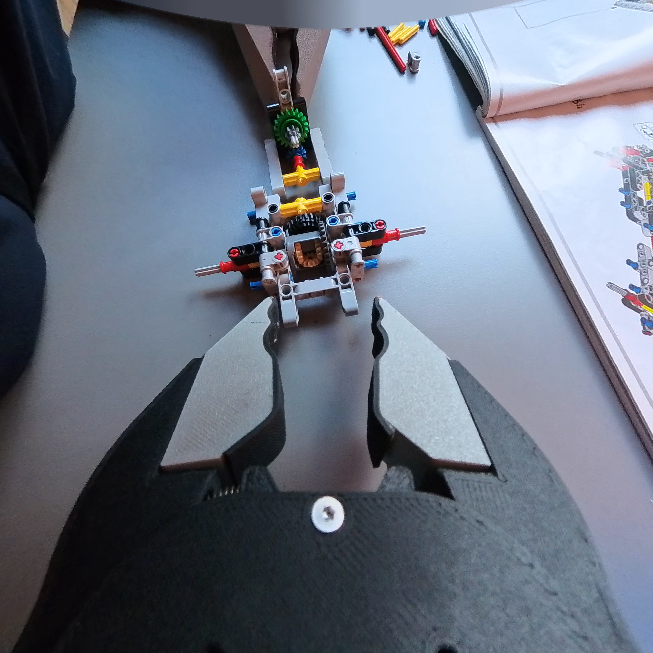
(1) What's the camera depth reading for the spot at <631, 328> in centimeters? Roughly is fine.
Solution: 15 centimetres
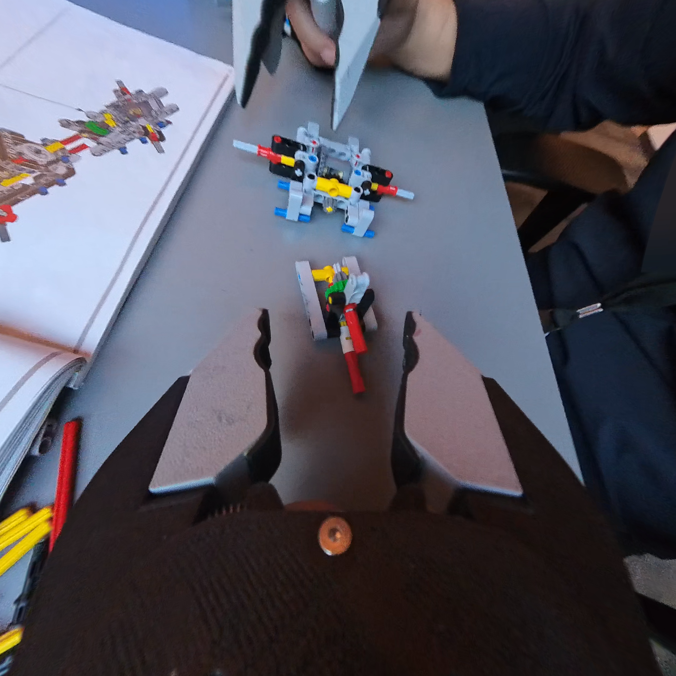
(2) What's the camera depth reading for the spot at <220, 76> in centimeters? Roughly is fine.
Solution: 23 centimetres
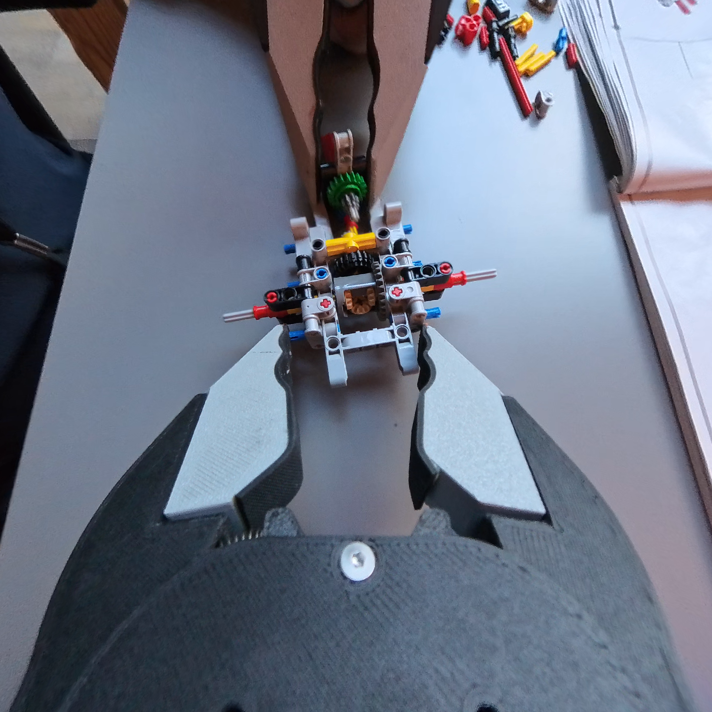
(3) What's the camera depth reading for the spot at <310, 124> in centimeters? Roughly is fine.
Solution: 14 centimetres
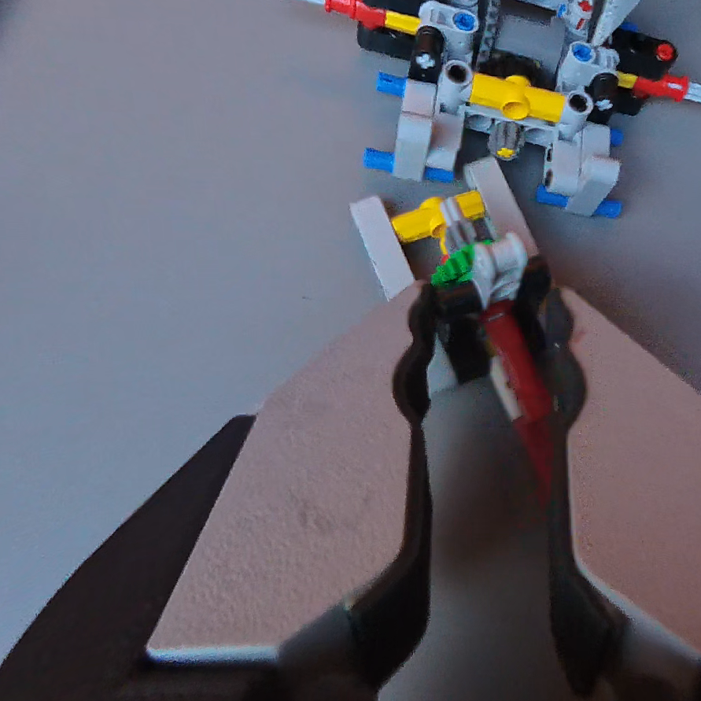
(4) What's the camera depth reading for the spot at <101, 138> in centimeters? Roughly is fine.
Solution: 18 centimetres
